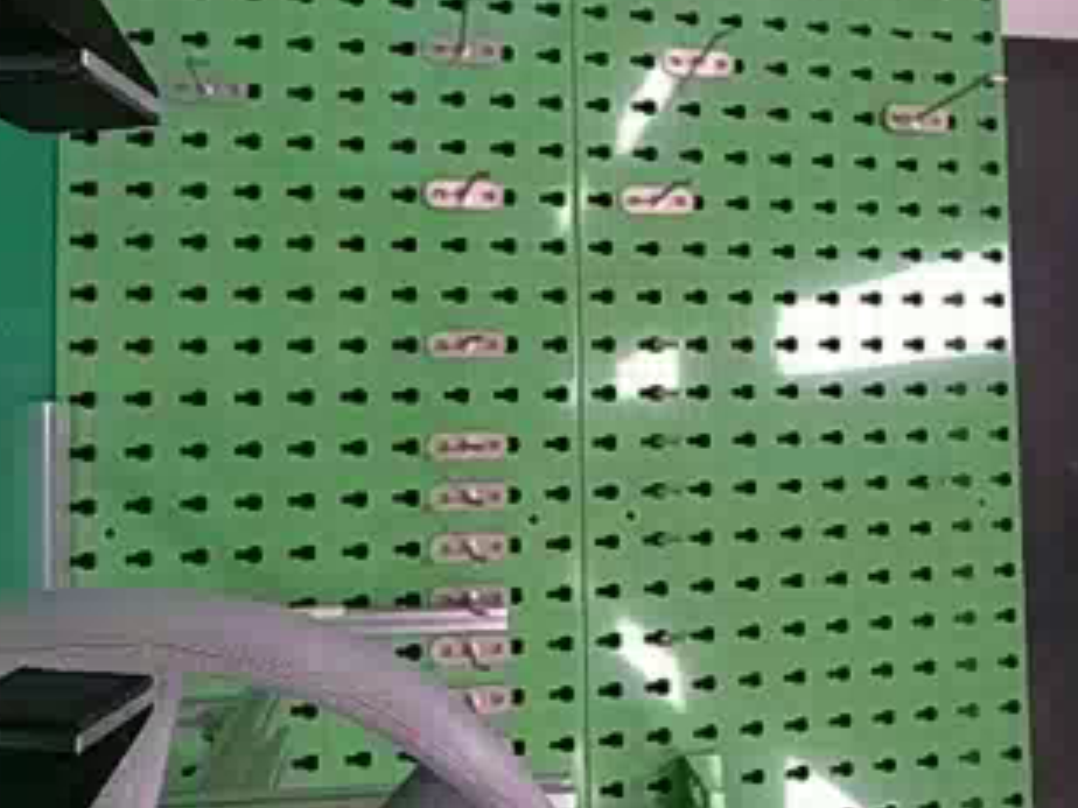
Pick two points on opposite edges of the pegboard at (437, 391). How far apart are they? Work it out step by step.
Physical size ≈ 99.3 cm
Edges: (61, 391), (1013, 391)
Size in pixels = 1013 - 61 = 952 px
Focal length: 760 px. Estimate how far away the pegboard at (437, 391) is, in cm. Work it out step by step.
Distance from the camera = focal length · physical size / size in pixels = 760 · 99.3 / 952 = 79.3 cm
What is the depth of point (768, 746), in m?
0.78
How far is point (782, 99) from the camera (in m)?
0.81
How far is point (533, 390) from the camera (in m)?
0.76
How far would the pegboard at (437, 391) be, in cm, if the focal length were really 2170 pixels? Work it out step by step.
Distance from the camera = focal length · physical size / size in pixels = 2170 · 99.3 / 952 = 226.3 cm
